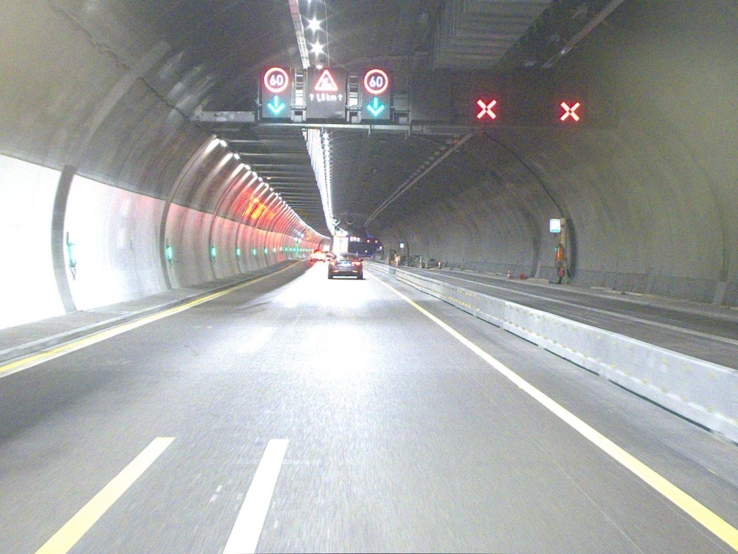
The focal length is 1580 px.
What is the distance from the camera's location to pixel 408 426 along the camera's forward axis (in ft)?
44.9

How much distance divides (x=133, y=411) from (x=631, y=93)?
33395 mm

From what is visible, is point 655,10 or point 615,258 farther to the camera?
point 615,258

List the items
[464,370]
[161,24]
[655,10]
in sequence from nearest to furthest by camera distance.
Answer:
[464,370]
[161,24]
[655,10]

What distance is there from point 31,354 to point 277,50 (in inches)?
912

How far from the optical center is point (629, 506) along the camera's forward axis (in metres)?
9.62

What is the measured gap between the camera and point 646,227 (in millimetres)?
57825

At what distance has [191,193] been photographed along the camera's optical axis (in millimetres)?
55627

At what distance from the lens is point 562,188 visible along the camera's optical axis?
7321 centimetres

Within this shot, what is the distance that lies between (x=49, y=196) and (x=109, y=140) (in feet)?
15.1

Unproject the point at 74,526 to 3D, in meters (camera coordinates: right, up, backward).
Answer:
(-1.60, -1.34, -8.57)

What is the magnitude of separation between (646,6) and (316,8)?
8.41 m

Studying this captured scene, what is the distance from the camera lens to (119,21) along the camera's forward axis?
27971mm

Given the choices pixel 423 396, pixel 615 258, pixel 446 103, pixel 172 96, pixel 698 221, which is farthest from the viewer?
pixel 615 258

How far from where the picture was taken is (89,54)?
2798cm

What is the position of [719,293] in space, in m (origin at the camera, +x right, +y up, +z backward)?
(10.20, -0.48, -45.96)

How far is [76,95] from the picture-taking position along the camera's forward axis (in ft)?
96.9

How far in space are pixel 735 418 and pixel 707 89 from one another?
27.3 metres

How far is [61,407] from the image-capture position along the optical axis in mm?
14969

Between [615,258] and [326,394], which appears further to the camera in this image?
[615,258]

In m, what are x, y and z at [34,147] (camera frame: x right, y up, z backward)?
(-6.09, 2.34, -28.80)

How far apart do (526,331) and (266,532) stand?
69.1 feet

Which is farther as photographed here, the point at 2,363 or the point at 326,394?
the point at 2,363
